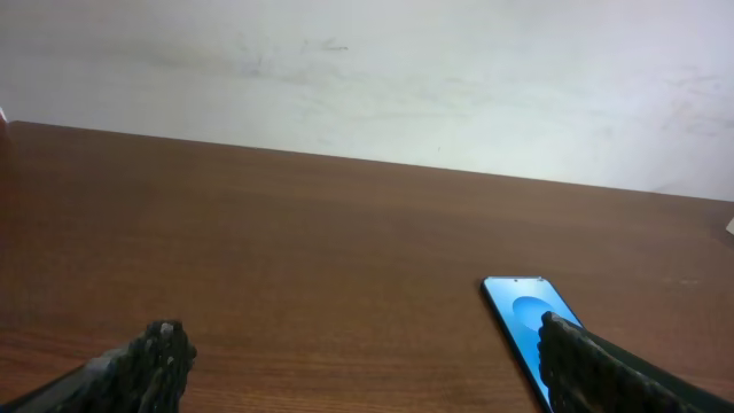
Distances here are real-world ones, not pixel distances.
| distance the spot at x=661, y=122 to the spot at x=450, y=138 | 33.6 centimeters |
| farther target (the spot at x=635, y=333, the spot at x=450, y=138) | the spot at x=450, y=138 |
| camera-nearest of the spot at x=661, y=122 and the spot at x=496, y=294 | the spot at x=496, y=294 |
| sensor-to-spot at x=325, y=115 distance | 58.5 centimeters |
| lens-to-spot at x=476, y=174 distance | 62.3 centimeters |
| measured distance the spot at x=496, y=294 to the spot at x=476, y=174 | 30.0 centimeters |
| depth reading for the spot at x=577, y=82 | 55.7 centimeters |
